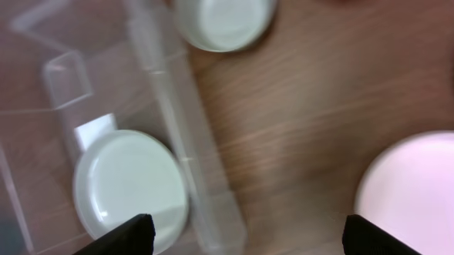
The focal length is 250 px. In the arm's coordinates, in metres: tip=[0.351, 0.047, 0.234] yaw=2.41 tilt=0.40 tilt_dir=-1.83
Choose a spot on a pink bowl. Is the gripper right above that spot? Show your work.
Pink bowl: at (425, 195)
Spot straight below the gripper: (280, 151)
Offset right in the image ≈ 0.174 m
Offset up in the image ≈ -0.048 m
Image right, in the arm's axes = (cos(yaw), sin(yaw)) = (cos(2.41), sin(2.41)) = (-0.744, 0.668)
Image up, in the arm's axes = (-sin(yaw), cos(yaw)) = (-0.668, -0.744)
Move = offset right × image right + offset up × image up = 0.174 × (-0.744, 0.668) + (-0.048) × (-0.668, -0.744) = (-0.097, 0.152) m
New position = tip + move = (0.351, 0.047) + (-0.097, 0.152) = (0.254, 0.199) m
Distance to move = √((-0.097)² + 0.152²) = 0.180 m
Lined up (within 0.02 m)? 0.180 ≥ 0.02, so no
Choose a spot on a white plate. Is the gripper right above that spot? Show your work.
White plate: at (129, 184)
Spot straight below the gripper: (280, 151)
Offset right in the image ≈ -0.223 m
Offset up in the image ≈ -0.055 m
Image right, in the arm's axes = (cos(yaw), sin(yaw)) = (cos(2.41), sin(2.41)) = (-0.744, 0.668)
Image up, in the arm's axes = (-sin(yaw), cos(yaw)) = (-0.668, -0.744)
Move = offset right × image right + offset up × image up = -0.223 × (-0.744, 0.668) + (-0.055) × (-0.668, -0.744) = (0.203, -0.108) m
New position = tip + move = (0.351, 0.047) + (0.203, -0.108) = (0.554, -0.061) m
Distance to move = √(0.203² + (-0.108)²) = 0.230 m
Lined up (within 0.02 m)? 0.230 ≥ 0.02, so no
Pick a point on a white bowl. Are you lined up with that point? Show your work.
White bowl: at (221, 24)
Spot straight below the gripper: (280, 151)
Offset right in the image ≈ -0.082 m
Offset up in the image ≈ 0.171 m
Image right, in the arm's axes = (cos(yaw), sin(yaw)) = (cos(2.41), sin(2.41)) = (-0.744, 0.668)
Image up, in the arm's axes = (-sin(yaw), cos(yaw)) = (-0.668, -0.744)
Move = offset right × image right + offset up × image up = -0.082 × (-0.744, 0.668) + 0.171 × (-0.668, -0.744) = (-0.053, -0.182) m
New position = tip + move = (0.351, 0.047) + (-0.053, -0.182) = (0.298, -0.135) m
Distance to move = √((-0.053)² + (-0.182)²) = 0.190 m
Lined up (within 0.02 m)? 0.190 ≥ 0.02, so no
